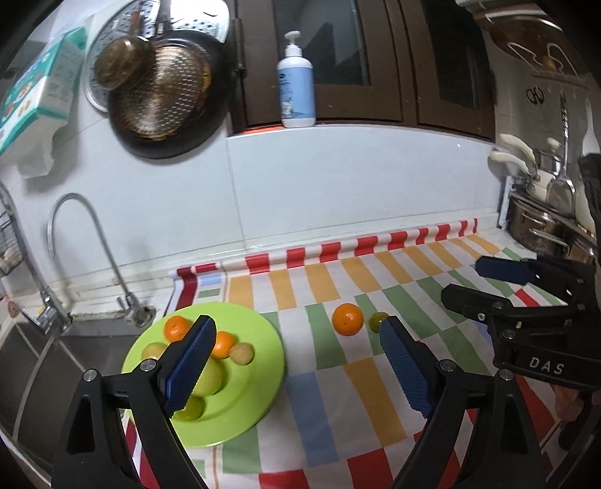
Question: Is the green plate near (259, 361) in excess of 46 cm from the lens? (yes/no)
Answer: no

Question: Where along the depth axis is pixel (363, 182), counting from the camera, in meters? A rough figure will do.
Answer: 0.40 m, roughly.

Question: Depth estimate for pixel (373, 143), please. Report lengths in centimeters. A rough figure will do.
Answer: It's about 37 cm away.

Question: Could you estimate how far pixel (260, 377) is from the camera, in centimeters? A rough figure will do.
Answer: That's 23 cm.

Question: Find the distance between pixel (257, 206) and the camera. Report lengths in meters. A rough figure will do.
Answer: Estimated at 0.39 m.

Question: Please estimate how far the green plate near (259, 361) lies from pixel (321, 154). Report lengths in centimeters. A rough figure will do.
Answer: It's about 33 cm.

